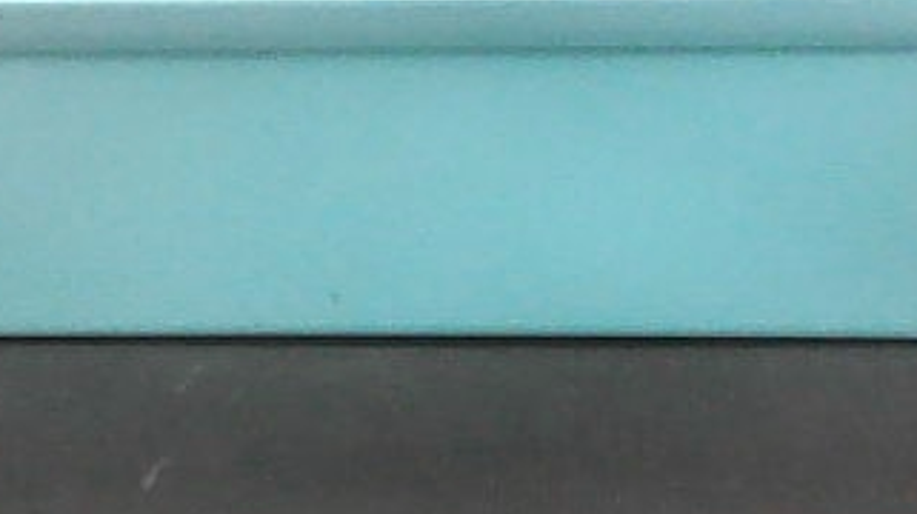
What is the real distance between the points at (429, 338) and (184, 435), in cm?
7.5
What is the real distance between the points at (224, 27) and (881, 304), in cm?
18.9
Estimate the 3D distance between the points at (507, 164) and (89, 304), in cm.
12.3
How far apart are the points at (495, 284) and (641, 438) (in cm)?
6.4
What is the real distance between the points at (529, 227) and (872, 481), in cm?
11.2
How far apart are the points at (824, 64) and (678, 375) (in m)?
0.09
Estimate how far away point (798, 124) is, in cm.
36.1
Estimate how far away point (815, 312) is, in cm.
38.4
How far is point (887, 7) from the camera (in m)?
0.34
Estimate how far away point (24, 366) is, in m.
0.39
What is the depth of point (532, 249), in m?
0.38
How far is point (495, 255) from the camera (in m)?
0.38
